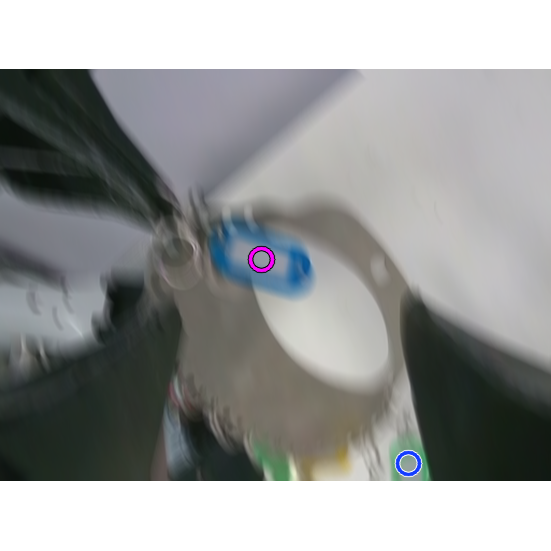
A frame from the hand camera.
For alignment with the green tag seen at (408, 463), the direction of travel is right.
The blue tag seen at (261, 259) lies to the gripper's left.
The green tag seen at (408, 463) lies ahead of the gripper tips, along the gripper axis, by 1 inch.
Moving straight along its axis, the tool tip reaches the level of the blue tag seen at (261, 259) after 2 inches.
